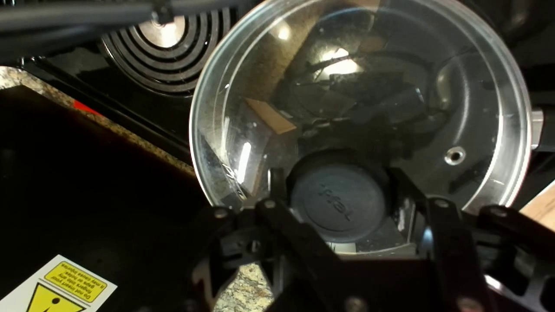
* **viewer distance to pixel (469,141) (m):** 0.183
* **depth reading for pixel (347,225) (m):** 0.154
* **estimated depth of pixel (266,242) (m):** 0.116
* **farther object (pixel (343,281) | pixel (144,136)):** pixel (144,136)
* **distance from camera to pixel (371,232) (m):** 0.153
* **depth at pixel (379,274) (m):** 0.090
